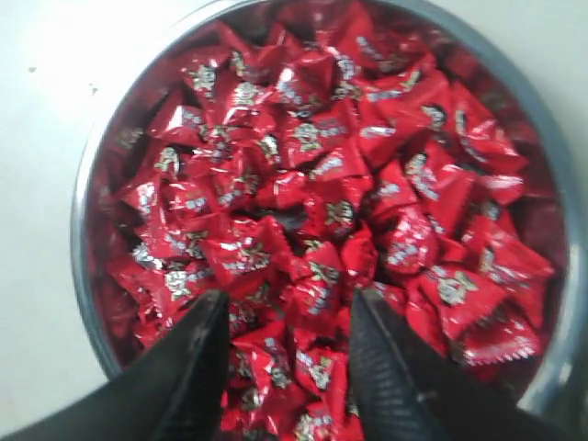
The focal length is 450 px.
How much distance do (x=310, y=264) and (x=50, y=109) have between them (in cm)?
19.8

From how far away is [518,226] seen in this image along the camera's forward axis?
20.0 centimetres

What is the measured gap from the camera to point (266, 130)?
0.745 ft

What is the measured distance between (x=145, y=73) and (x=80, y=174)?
61mm

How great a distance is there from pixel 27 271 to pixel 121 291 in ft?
0.284

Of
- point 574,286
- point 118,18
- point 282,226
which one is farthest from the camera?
point 118,18

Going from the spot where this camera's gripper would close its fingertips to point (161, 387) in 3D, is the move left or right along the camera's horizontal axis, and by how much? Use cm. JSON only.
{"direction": "left", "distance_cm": 2.0}

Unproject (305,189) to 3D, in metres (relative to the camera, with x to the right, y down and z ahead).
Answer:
(0.006, -0.005, 0.212)

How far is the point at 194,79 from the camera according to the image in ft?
0.767

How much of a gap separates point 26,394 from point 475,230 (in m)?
0.277

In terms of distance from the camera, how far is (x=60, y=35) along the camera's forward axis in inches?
11.27

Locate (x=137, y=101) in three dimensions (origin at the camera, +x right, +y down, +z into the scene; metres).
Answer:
(-0.081, -0.052, 0.236)

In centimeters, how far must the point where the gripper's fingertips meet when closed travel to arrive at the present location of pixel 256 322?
11.4

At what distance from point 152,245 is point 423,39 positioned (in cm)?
16.1

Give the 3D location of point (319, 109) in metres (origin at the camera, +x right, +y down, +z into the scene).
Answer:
(0.013, -0.045, 0.224)

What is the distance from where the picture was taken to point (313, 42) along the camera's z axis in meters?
0.227

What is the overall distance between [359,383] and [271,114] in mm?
148

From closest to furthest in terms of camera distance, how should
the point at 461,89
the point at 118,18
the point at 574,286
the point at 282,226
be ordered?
the point at 574,286 < the point at 461,89 < the point at 282,226 < the point at 118,18

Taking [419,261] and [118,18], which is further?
[118,18]

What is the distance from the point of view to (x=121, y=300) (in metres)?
0.239

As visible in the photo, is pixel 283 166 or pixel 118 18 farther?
pixel 118 18

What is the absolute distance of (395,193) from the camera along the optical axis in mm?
205

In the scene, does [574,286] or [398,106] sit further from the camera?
[398,106]

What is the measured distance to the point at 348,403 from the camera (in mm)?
204

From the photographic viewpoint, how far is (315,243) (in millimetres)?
213

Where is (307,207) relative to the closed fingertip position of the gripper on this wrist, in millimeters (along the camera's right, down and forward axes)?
(7, -29, 91)

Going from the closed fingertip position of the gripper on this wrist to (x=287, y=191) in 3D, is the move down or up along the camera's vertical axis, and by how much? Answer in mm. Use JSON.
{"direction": "up", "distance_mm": 36}
